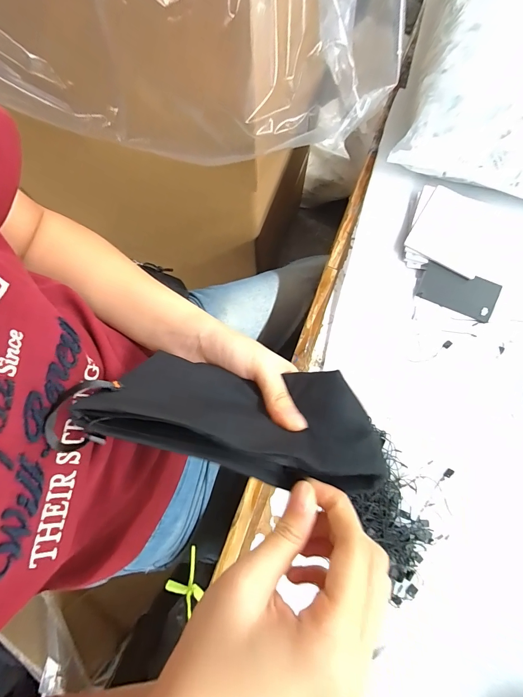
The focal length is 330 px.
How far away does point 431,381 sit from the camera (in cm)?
38.0

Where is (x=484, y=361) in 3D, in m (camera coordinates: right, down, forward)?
(0.264, 0.015, 0.387)

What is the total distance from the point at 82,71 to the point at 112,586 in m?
0.815

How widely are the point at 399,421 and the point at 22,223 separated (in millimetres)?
421

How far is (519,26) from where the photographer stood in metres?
0.403

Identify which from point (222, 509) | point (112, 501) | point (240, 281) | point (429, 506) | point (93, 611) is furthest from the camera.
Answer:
point (93, 611)

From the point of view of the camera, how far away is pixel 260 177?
0.519 meters

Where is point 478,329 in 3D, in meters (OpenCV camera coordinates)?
(0.265, -0.024, 0.398)

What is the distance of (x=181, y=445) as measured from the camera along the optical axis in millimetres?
192

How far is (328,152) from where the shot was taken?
1.058m

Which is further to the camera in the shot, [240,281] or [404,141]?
[240,281]

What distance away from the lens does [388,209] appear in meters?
0.442

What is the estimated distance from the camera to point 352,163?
3.418 feet

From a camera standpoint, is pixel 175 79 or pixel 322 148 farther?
pixel 322 148

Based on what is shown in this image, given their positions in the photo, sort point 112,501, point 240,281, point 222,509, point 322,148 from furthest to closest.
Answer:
point 322,148 > point 240,281 > point 222,509 > point 112,501

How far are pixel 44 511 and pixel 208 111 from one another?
0.427m

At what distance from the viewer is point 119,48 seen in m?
0.353

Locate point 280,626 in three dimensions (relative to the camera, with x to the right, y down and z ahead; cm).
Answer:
(0.8, 11.8, 13.8)

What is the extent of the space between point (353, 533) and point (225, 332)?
0.533ft

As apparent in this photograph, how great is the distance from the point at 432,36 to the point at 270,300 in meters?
0.438

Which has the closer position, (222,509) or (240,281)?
(222,509)

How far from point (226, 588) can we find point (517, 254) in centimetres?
48.3

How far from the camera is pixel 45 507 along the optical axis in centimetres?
21.5
